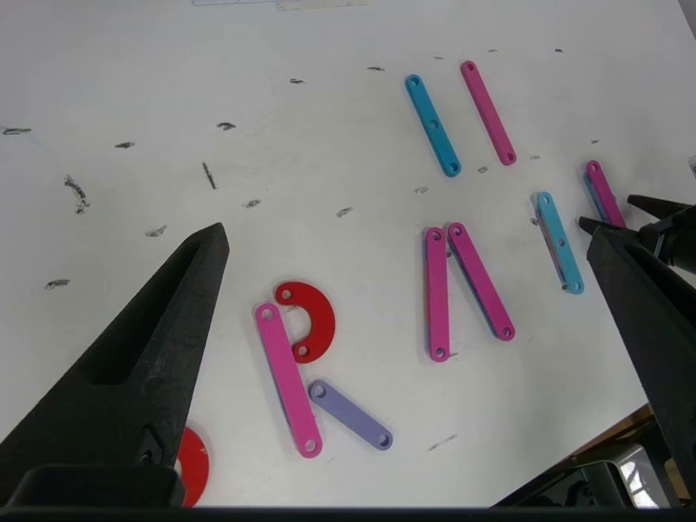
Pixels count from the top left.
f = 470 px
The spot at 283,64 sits 460 millimeters from the camera.
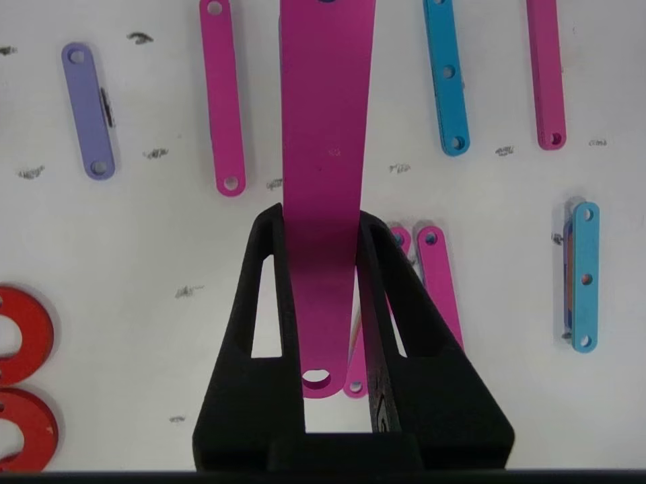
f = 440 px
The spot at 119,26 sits 272 millimeters from the camera.
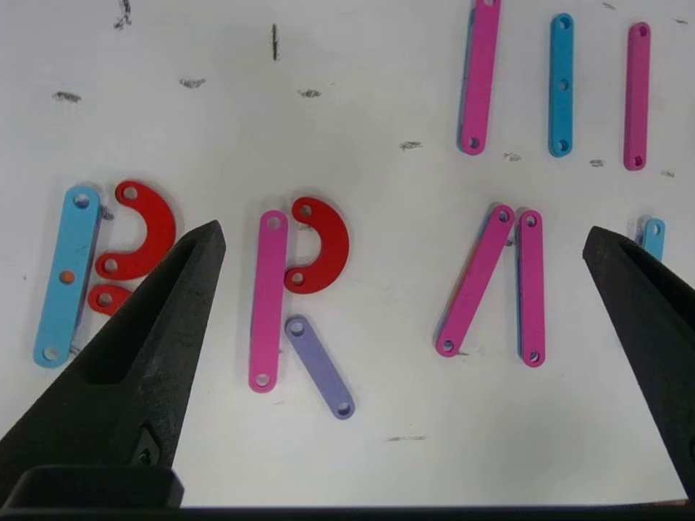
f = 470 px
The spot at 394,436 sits 371 millimeters from the camera.
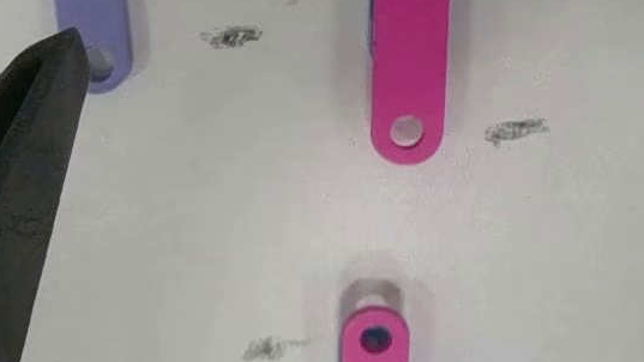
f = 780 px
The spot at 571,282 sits 241 millimeters from the camera.
